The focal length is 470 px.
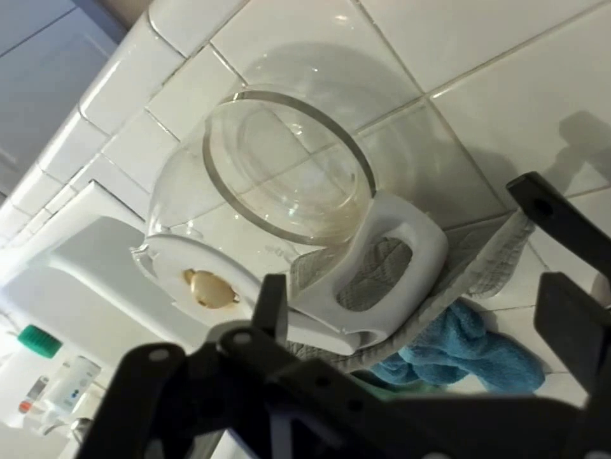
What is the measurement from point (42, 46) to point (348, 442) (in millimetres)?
1601

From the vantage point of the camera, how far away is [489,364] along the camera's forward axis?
1.526 ft

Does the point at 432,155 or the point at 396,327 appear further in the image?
the point at 432,155

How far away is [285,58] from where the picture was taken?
0.321 meters

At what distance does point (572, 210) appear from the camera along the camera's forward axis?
0.259 metres

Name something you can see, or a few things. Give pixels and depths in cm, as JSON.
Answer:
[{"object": "blue cloth", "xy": [458, 351], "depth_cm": 43.2}]

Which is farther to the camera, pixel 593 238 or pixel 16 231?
pixel 16 231

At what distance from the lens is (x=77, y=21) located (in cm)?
147.3

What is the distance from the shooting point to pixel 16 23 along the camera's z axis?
133.7 centimetres

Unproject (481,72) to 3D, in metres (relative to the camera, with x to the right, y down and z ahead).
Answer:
(0.105, -0.093, 0.274)

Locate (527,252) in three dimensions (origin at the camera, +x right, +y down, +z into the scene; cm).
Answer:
(17.4, 1.8, 35.7)

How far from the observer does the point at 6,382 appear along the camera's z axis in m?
1.219

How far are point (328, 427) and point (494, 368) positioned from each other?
0.442m

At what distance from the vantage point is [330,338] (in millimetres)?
240

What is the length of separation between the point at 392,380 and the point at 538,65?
14.18 inches

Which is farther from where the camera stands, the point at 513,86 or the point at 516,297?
the point at 516,297

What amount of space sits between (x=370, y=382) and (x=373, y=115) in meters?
0.386

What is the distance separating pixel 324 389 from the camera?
3.51 inches
